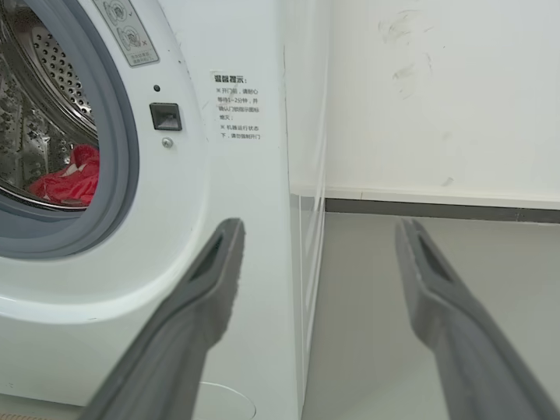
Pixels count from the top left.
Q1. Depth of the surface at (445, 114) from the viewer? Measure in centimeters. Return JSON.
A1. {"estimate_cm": 82.1}

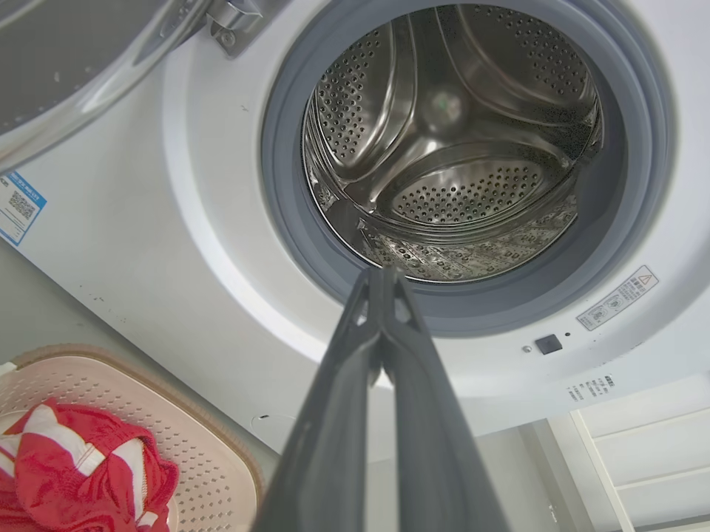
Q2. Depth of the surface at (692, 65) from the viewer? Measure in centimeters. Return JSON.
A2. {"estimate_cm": 22.0}

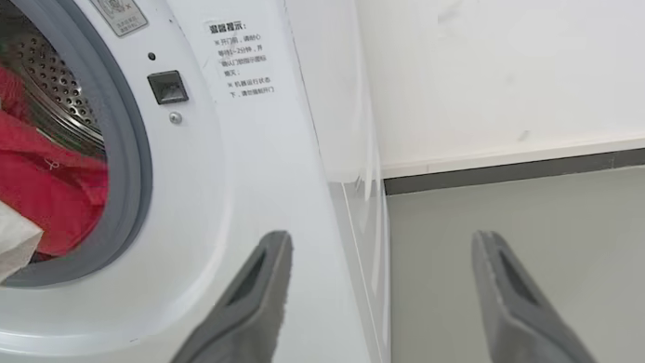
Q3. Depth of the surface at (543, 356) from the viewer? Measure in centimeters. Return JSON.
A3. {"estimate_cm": 7.4}

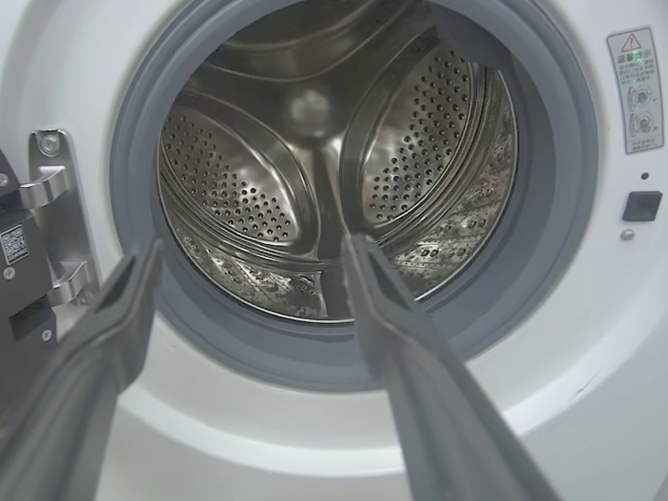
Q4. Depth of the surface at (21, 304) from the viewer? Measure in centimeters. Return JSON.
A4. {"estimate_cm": 26.8}

